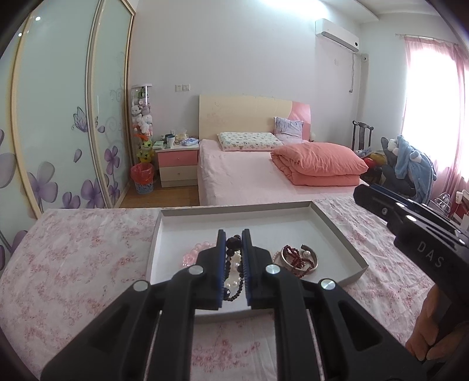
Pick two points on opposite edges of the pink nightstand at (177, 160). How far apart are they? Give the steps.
Physical size: about 45.6 cm
Edges: (176, 144), (179, 186)
Size in pixels = sqrt((179 - 176)^2 + (186 - 144)^2) = 42 px
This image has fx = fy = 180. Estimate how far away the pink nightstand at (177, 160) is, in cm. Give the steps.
Depth = focal length * physical size / size in pixels = 180 * 45.6 / 42 = 195.4 cm
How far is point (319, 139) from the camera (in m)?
2.46
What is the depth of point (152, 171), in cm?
178.6
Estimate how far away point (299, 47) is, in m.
1.73
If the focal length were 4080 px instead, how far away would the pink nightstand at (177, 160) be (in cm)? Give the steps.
Depth = focal length * physical size / size in pixels = 4080 * 45.6 / 42 = 4429.7 cm
